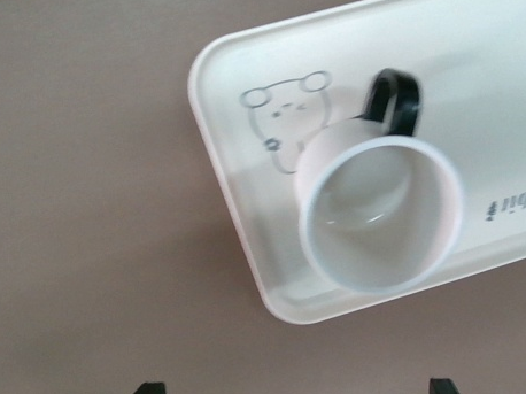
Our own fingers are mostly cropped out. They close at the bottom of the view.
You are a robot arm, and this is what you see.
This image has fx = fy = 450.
* **gripper centering move for the cup @ x=380, y=211:** 5cm to the right, then 5cm up
* **fingers to the cup @ x=380, y=211 forward along the tool axis:** 18cm
